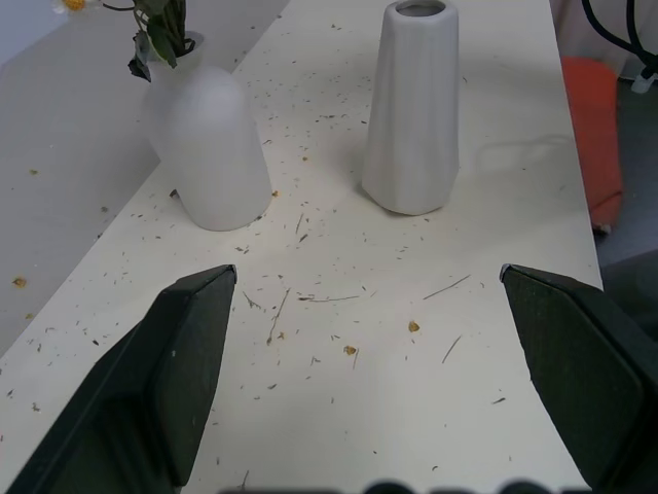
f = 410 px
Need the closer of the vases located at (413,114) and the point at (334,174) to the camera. the vases located at (413,114)
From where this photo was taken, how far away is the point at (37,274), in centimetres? 31 cm
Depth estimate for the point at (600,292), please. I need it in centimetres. 8 cm
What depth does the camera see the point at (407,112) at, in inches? 10 in
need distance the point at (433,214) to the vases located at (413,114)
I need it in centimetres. 9 cm
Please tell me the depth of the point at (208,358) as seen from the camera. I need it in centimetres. 8 cm
